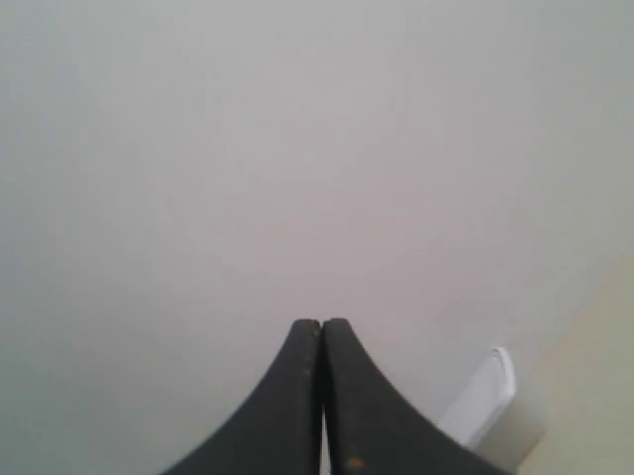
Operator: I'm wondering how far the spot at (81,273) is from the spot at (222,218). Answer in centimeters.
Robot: 23.9 centimeters.
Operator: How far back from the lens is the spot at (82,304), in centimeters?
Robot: 75.6 centimeters.
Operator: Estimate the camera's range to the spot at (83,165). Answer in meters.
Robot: 0.709 meters.
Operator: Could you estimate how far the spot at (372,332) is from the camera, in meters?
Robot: 0.718 meters.
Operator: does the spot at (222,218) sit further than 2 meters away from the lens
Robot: No.
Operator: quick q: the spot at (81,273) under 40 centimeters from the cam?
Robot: No.
